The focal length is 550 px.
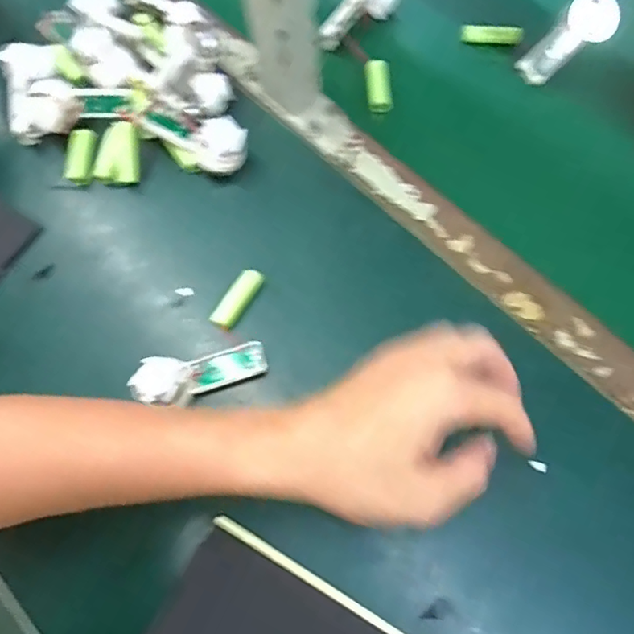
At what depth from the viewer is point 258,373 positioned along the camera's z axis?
1.331 ft

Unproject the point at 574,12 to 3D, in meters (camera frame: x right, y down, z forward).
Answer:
(0.235, -0.278, 0.499)

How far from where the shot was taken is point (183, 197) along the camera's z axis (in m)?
0.472

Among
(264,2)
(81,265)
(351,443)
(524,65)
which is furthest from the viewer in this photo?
(524,65)

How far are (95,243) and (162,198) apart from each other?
0.068 metres

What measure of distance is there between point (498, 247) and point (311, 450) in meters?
0.264

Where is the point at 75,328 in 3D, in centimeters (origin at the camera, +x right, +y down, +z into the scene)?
(-19.6, 0.9, 44.4)

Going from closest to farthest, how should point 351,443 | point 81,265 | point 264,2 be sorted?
point 351,443 → point 264,2 → point 81,265

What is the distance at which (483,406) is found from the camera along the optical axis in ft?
0.923

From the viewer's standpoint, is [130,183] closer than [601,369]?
No

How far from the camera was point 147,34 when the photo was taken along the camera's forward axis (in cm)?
49.7

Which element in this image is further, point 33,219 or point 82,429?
point 33,219

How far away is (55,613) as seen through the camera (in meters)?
0.369

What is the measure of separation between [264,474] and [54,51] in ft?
1.501

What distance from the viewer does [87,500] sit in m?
0.298

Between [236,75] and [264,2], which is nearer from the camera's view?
[264,2]

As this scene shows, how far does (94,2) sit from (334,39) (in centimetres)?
22.3

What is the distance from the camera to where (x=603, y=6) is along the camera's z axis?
0.495 meters

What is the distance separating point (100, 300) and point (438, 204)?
0.961ft

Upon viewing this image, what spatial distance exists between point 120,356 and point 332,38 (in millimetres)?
350

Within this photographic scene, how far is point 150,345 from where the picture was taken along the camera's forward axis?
1.452 ft

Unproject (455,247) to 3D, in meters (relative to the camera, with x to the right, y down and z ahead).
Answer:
(0.113, -0.056, 0.443)

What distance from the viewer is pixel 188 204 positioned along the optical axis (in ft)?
1.546
